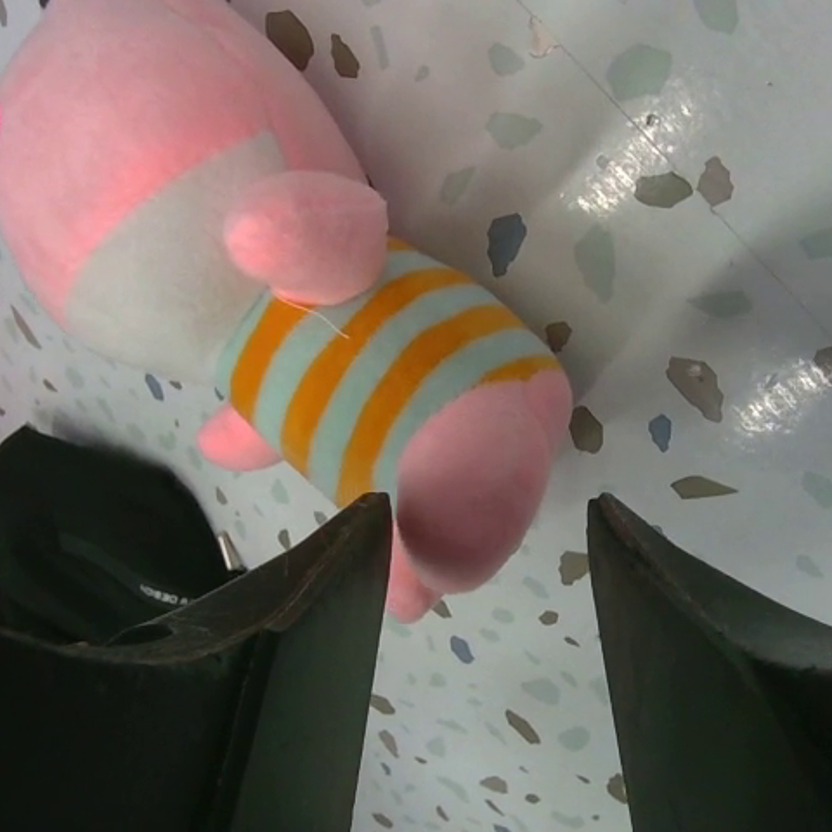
Prompt: How far are the fingers' ends from the toy at (273, 288)? No need to be exact. Use a full sentence.
Response: The gap from the gripper tips to the toy at (273, 288) is around 3 inches.

